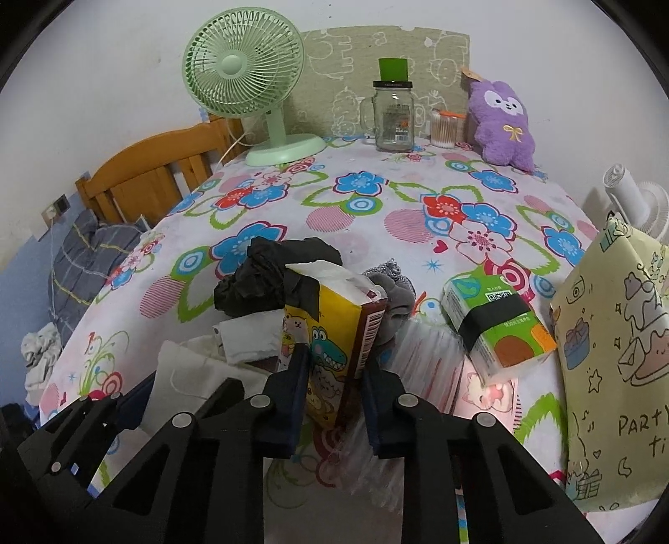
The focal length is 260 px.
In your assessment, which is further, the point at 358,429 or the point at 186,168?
the point at 186,168

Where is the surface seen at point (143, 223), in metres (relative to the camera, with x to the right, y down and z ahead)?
(-0.697, -0.234, 0.743)

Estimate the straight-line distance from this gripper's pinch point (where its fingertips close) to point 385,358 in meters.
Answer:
0.037

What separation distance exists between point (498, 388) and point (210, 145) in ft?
2.437

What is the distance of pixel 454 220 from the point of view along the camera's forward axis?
24.9 cm

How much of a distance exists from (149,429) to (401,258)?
225 millimetres

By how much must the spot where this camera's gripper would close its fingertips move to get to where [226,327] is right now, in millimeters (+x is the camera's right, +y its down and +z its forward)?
(-69, -11, 25)

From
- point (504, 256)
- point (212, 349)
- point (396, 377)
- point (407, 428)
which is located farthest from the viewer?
point (504, 256)

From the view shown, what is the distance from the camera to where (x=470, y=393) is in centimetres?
12.1

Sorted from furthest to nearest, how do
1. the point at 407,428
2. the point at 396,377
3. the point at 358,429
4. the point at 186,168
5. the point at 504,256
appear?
the point at 186,168 > the point at 504,256 > the point at 358,429 > the point at 396,377 > the point at 407,428

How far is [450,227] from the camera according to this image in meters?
0.241

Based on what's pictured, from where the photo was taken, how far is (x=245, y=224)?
0.947 ft

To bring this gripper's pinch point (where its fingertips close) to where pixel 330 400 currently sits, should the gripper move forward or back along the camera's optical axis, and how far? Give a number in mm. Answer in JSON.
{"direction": "back", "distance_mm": 19}

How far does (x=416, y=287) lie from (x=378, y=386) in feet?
0.395

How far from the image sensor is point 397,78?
1.063ft

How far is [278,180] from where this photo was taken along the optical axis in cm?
37.5

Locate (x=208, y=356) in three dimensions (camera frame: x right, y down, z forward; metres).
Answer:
(-0.074, 0.042, 0.138)

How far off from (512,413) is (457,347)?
5.8 centimetres

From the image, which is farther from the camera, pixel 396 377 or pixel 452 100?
pixel 452 100

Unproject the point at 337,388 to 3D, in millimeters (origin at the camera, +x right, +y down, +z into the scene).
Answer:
(2, 43, 104)

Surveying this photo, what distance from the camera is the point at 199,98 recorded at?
1.039 feet

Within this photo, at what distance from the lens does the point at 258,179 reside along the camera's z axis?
390 mm

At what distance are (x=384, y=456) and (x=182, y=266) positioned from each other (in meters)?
0.267

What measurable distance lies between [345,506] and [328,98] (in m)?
0.659

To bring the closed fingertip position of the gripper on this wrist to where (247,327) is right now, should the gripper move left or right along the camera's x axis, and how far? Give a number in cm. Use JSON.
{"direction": "left", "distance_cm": 5.5}

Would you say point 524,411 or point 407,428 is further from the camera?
point 524,411

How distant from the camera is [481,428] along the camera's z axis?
0.197 ft
